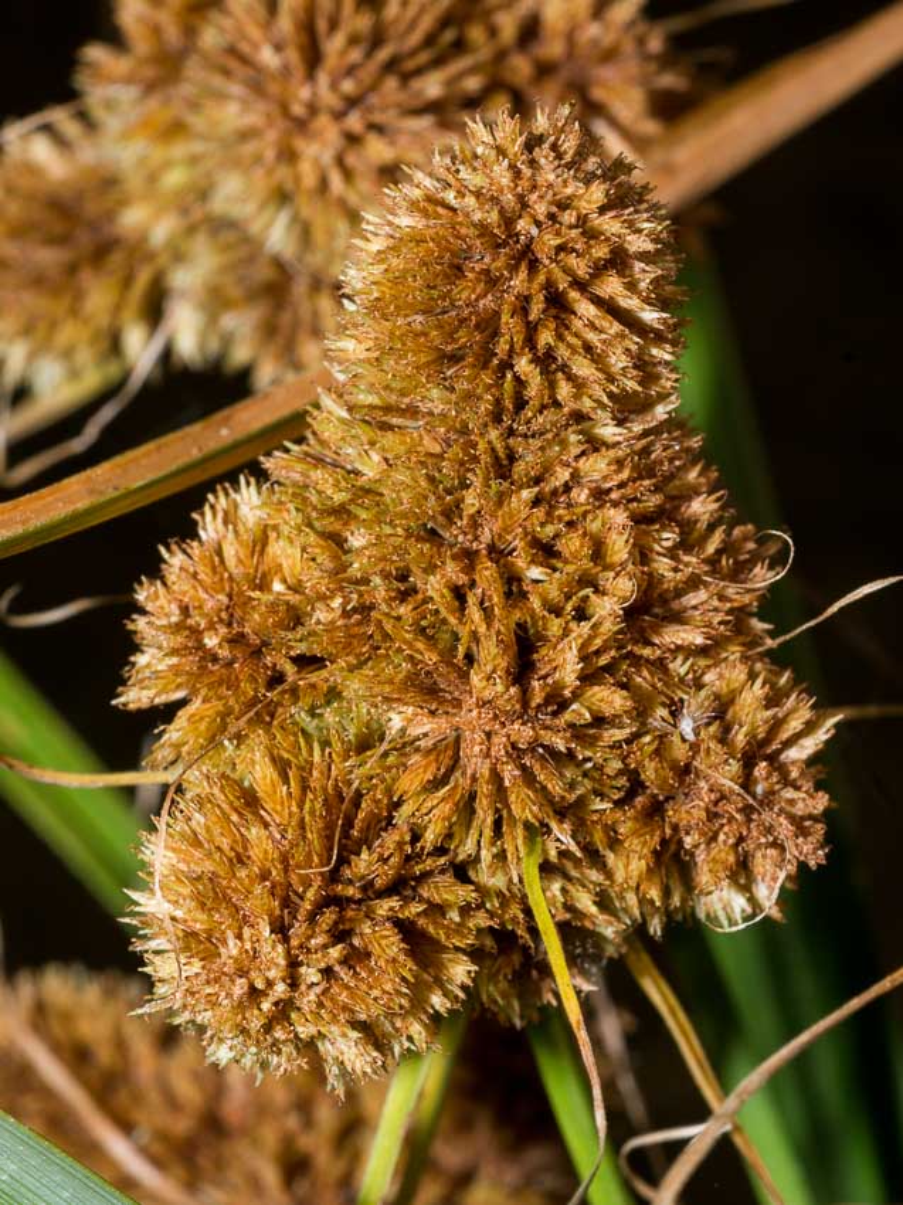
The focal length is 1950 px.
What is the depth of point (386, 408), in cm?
6.5
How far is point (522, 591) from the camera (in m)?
0.07
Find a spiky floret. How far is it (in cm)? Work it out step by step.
Position in the image: (543, 564)
Edge pixels: (444, 153), (614, 947)
Apparent size = √((614 − 444)² + (947 − 153)²) = 812 px
True size ≈ 2.7 cm
Depth = focal length × true size / apparent size = 1950 × 2.7 / 812 = 6.5 cm
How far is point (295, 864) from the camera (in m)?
0.06
